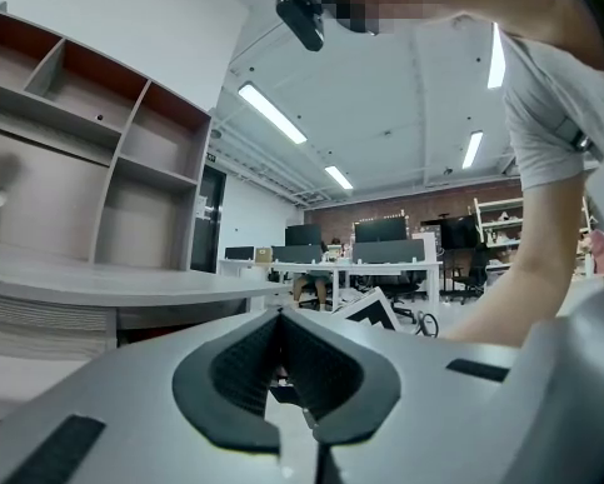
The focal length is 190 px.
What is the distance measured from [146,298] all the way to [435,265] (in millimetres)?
2153

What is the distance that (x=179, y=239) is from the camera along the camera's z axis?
1.771 feet

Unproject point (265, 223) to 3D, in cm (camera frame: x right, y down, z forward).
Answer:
(-95.5, -49.3, 487.9)

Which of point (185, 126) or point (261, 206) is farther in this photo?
point (261, 206)

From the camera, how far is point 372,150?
348.4cm

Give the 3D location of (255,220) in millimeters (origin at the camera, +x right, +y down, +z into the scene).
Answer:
(-1160, -530, 4600)

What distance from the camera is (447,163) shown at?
3666 mm

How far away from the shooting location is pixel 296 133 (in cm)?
234.6

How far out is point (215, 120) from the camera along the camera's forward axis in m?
2.314

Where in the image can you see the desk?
(18, 280)

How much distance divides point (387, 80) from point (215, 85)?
2304mm

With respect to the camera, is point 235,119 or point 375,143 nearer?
point 235,119

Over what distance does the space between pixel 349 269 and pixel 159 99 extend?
230.4cm

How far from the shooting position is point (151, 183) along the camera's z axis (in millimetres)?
466

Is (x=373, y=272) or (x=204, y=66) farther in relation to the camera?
(x=373, y=272)

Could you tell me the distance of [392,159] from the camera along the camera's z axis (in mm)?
3791

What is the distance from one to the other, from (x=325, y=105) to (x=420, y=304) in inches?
144.93

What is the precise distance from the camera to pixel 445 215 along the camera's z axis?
4.250 m
